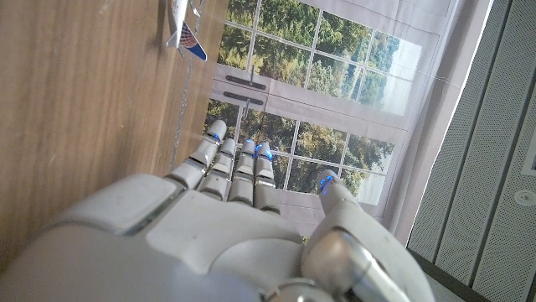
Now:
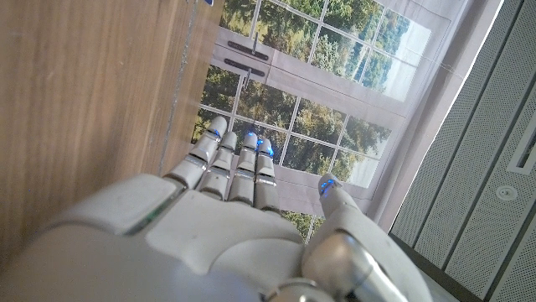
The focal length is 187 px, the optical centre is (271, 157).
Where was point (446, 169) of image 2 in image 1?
[457, 176]
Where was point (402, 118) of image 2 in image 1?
[404, 132]
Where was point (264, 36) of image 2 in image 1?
[260, 68]
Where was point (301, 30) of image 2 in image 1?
[295, 59]
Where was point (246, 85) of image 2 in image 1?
[246, 114]
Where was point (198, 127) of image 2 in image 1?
hidden
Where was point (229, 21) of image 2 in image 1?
[226, 57]
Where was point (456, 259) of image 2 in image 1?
[482, 275]
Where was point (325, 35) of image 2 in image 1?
[318, 61]
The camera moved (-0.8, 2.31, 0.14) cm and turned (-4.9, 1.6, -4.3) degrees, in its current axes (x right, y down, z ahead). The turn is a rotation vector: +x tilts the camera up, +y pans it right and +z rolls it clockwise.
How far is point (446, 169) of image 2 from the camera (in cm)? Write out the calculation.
Match in image 1: (457, 176)
Lens distortion: small
With the camera's turn undone = (457, 176) rotated by (4.9, -1.6, 4.3) degrees = (444, 173)
Disparity in y = 173 - 169 = 4 px, too small to triangulate
Depth by eye ≈ 120.9 cm
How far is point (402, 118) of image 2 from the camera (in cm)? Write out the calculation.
Match in image 1: (404, 132)
Lens distortion: small
With the camera's turn undone = (404, 132) rotated by (4.9, -1.6, 4.3) degrees = (400, 126)
Disparity in y = 126 - 118 = 8 px, too small to triangulate
Depth by eye ≈ 69.4 cm
